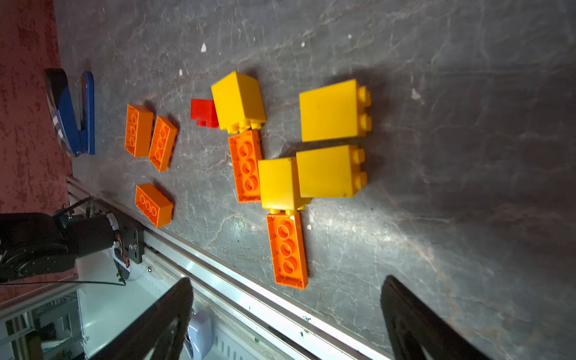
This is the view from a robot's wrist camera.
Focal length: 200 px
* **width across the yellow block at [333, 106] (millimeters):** 42
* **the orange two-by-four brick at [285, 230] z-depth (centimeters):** 19.1
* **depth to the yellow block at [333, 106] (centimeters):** 13.1
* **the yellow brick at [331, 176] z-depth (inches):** 5.4
